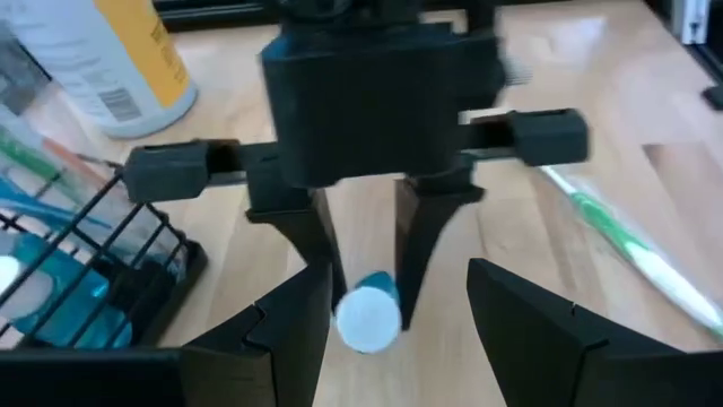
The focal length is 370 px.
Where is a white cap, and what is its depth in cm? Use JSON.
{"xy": [367, 309], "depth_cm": 12.7}
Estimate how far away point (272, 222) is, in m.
0.14
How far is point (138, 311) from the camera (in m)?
0.23
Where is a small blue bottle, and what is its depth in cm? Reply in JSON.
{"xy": [31, 300], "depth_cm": 16.7}
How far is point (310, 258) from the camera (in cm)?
16.0
